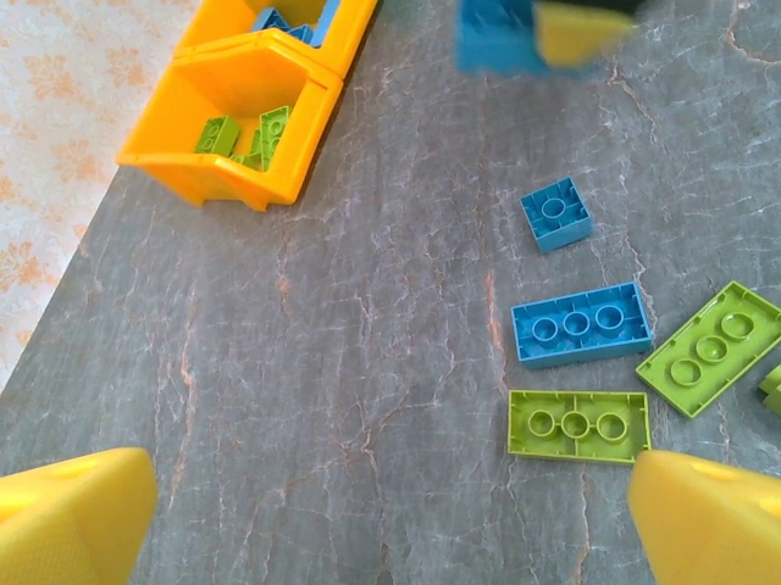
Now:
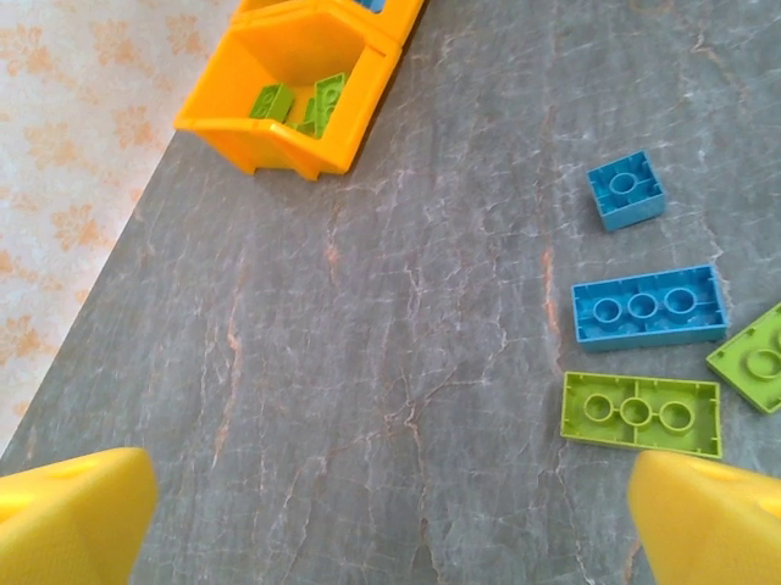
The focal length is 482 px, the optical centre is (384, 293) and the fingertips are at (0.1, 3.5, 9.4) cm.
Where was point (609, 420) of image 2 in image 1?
[552, 434]
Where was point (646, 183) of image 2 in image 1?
[573, 207]
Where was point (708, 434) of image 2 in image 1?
[640, 441]
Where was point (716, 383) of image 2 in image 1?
[645, 393]
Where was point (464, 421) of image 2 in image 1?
[418, 443]
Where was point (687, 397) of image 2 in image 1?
[621, 408]
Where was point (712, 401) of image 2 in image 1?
[641, 410]
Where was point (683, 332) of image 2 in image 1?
[614, 346]
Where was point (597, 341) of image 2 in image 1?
[537, 359]
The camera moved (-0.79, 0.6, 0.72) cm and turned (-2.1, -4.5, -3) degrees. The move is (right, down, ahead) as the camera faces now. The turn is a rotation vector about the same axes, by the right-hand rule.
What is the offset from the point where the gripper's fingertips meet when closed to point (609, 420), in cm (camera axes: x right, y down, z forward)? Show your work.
In image 1: (552, 434)
Lens distortion: small
Corrected for the turn = (552, 434) rotated by (2.1, 4.5, 3) degrees = (586, 429)
Parallax in x = 586 - 609 = -23 px
Pixels from centre = 586 - 384 = 202 px
Depth = (focal length * move right - pixels from centre * move ahead) / parallax = (482 * (-0.79) - 202 * 0.72) / (-23) = (-380.78 - 145.44) / (-23) = -526.22 / (-23) = 22.9 cm
Right of the camera = (x - centre x) * depth / focal length = (609 - 384) * 22.9 / 482 = 10.7 cm
Down from the camera = (y - centre y) * depth / focal length = (420 - 293) * 22.9 / 482 = 6.0 cm
From the fingertips = (right, down, depth) - fingertips = (10.7, 6.0, 22.9) - (0.1, 3.5, 9.4) = (10.6, 2.5, 13.5) cm
Between the fingers? no
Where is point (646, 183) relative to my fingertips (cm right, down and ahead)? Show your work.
In image 1: (573, 207)
Lens distortion: small
Corrected for the turn = (573, 207) rotated by (2.1, 4.5, 3) degrees = (625, 197)
Parallax in x = 625 - 646 = -21 px
Pixels from centre = 625 - 384 = 241 px
Depth = (focal length * move right - pixels from centre * move ahead) / parallax = (482 * (-0.79) - 241 * 0.72) / (-21) = (-380.78 - 173.52) / (-21) = -554.3 / (-21) = 26.4 cm
Right of the camera: about 14.5 cm
Down from the camera: about -6.1 cm
From the fingertips = (right, down, depth) - fingertips = (14.5, -6.1, 26.4) - (0.1, 3.5, 9.4) = (14.4, -9.6, 17.0) cm
Between the fingers? no
